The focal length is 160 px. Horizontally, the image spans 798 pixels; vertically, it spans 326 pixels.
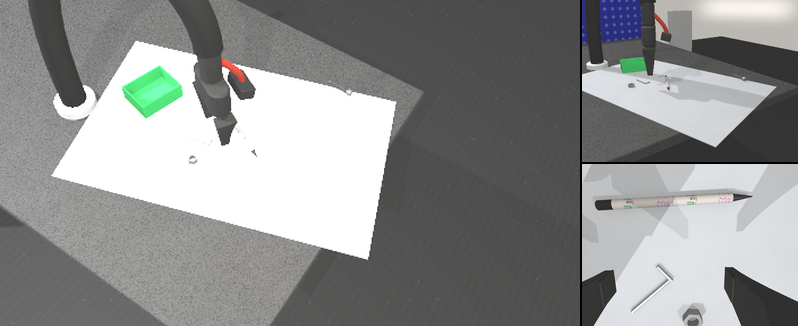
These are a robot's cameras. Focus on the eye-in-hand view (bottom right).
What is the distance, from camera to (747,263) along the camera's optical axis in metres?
0.172

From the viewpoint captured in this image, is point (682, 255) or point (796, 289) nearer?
point (682, 255)

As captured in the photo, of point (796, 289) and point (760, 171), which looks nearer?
point (760, 171)

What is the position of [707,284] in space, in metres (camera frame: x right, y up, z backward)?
(0.019, -0.042, -0.174)

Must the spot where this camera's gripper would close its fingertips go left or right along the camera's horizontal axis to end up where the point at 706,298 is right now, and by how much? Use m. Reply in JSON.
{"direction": "right", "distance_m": 0.033}

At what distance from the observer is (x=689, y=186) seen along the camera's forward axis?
0.485ft

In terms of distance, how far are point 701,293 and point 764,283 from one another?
0.233ft

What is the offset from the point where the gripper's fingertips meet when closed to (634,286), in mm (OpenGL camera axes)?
(-43, -18, -49)

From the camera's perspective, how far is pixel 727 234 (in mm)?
162

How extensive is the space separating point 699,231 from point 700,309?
88 millimetres

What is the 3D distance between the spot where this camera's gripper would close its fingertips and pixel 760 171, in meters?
0.126

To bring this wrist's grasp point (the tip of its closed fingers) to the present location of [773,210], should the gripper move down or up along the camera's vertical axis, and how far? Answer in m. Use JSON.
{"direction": "up", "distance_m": 0.059}

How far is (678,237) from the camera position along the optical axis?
0.159m

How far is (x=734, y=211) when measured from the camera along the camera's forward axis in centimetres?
15.7

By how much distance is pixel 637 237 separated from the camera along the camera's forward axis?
0.156m

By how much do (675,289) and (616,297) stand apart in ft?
0.205

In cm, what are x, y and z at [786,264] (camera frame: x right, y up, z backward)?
(10.4, -2.1, -17.5)

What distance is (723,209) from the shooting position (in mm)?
156

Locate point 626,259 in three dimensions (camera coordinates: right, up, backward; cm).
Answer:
(-6.3, -1.4, -16.0)

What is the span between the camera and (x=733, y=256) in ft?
0.553

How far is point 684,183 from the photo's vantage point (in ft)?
0.482

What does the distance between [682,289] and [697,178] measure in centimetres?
11.2

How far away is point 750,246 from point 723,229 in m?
0.034

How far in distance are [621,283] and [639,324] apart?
5.4 centimetres
